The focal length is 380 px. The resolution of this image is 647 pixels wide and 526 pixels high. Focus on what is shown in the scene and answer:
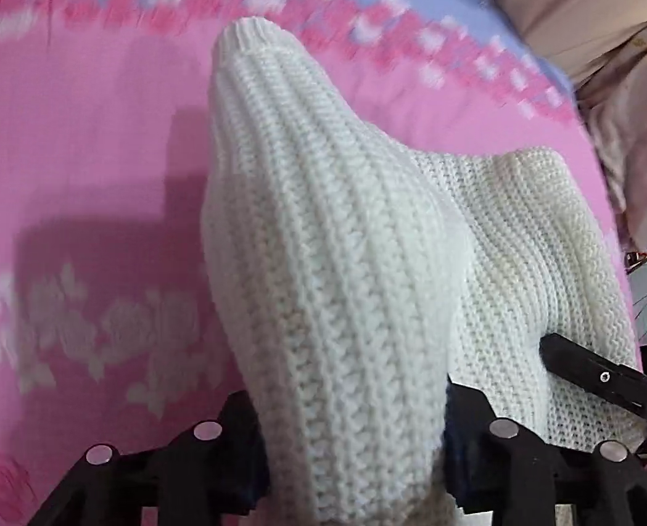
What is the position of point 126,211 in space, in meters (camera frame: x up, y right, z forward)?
(0.027, -0.105, 0.181)

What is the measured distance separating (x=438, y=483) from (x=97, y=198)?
0.197 m

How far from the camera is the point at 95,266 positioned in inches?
6.64

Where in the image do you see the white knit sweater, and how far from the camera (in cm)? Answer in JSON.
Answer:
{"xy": [330, 278], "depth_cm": 8.0}

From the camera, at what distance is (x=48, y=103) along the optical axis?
0.551 ft

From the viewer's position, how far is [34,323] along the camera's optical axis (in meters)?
0.146

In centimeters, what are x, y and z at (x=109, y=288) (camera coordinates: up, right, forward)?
(-1.3, -10.8, 17.0)

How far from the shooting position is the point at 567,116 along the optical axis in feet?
1.778

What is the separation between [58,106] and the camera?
0.171m

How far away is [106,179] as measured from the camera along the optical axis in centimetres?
18.0

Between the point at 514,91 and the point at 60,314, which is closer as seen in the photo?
the point at 60,314

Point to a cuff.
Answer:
(256, 44)

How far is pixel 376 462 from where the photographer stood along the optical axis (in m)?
0.071

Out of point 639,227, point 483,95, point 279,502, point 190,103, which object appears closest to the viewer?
point 279,502

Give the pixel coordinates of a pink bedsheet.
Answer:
(16, 179)

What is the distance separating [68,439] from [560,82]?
0.839 metres

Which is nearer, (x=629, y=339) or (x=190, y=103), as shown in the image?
(x=629, y=339)

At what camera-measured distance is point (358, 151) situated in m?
0.092

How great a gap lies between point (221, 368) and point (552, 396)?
0.546 feet

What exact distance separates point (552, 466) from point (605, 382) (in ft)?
0.374
